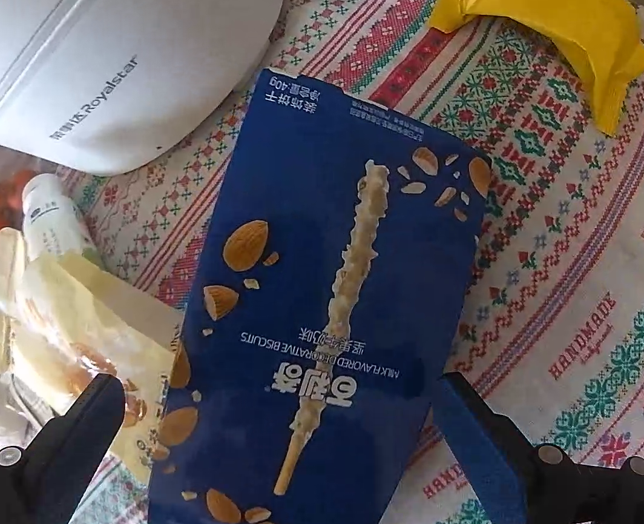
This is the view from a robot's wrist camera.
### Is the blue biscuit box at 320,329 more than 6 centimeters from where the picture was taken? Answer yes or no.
Yes

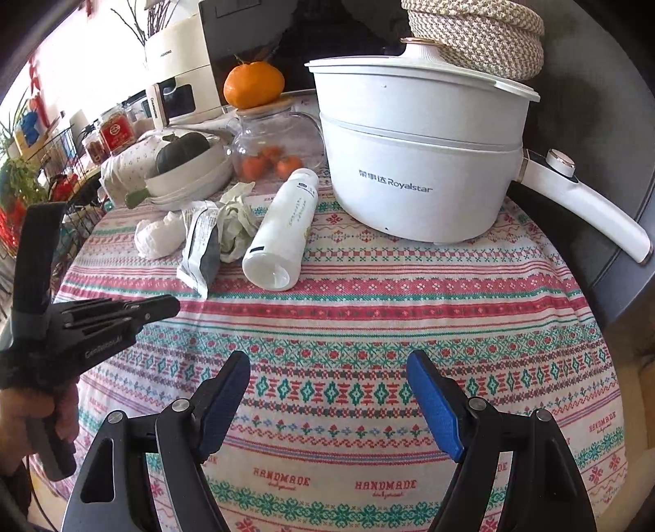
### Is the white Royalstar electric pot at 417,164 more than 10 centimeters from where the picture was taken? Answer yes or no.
Yes

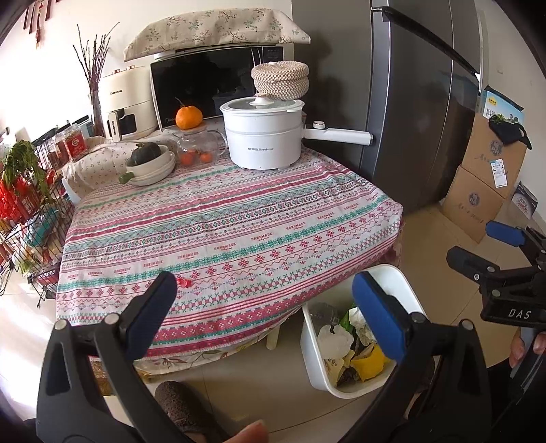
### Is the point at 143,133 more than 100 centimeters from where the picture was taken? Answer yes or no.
No

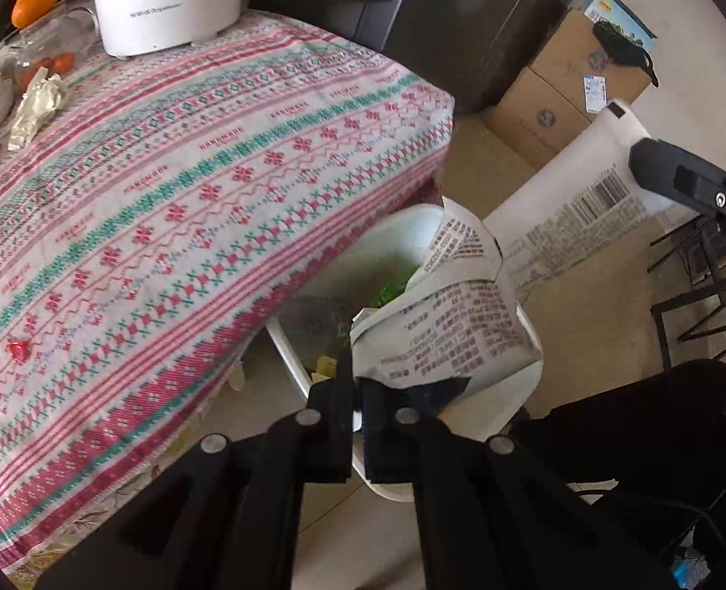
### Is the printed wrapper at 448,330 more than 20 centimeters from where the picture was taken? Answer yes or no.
No

